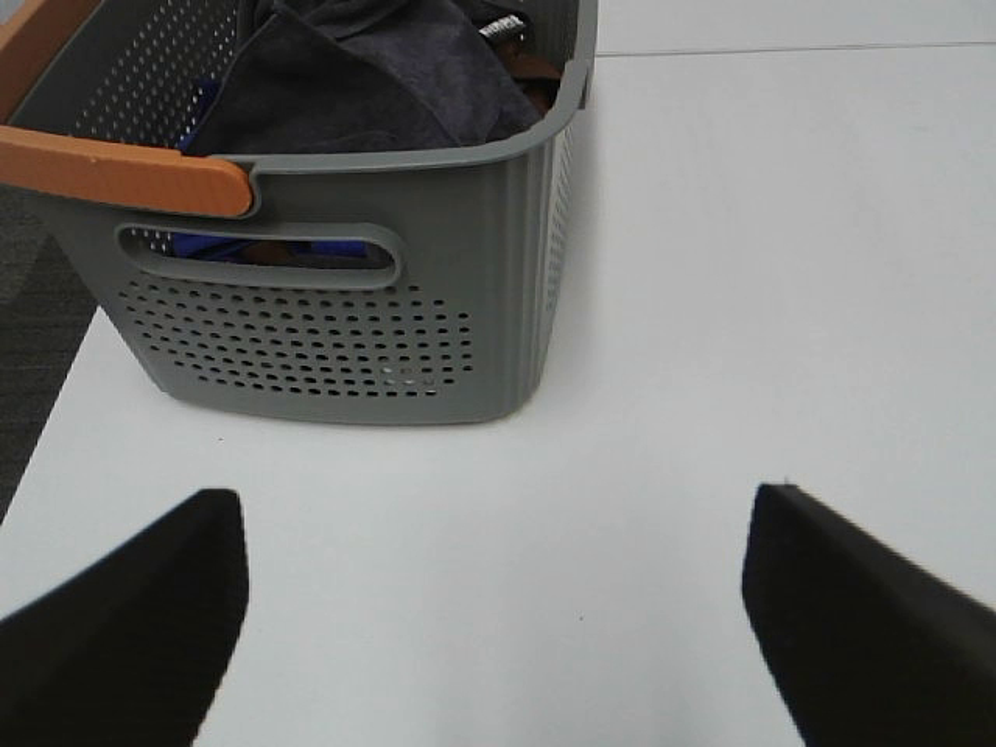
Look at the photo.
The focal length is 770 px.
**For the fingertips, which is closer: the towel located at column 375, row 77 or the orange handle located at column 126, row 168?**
The orange handle.

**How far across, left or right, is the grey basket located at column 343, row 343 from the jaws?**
Left 7.1 cm.

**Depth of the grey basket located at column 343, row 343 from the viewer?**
Approximately 37.5 cm.

